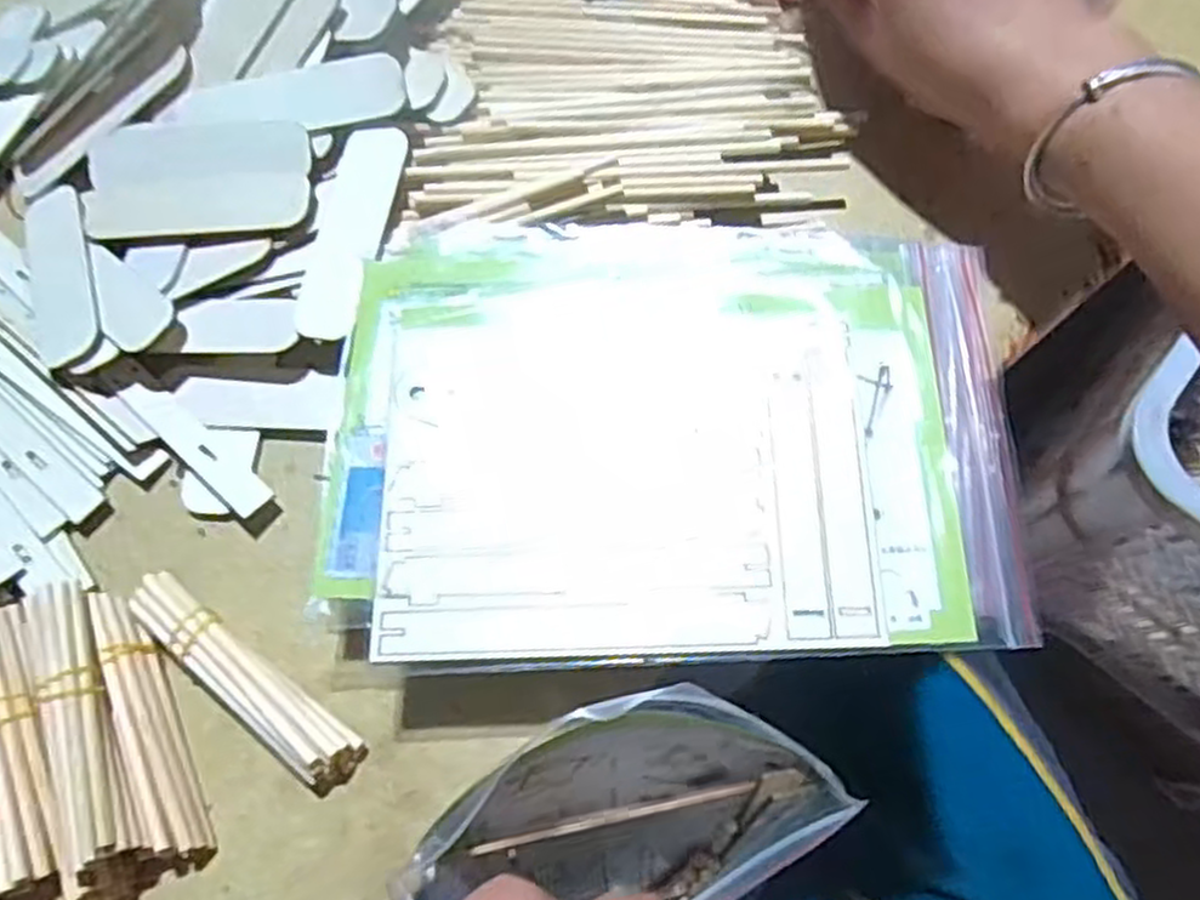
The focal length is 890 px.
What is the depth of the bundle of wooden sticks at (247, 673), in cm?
33.4
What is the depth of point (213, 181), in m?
0.39
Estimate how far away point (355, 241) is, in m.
0.38
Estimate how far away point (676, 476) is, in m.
0.33
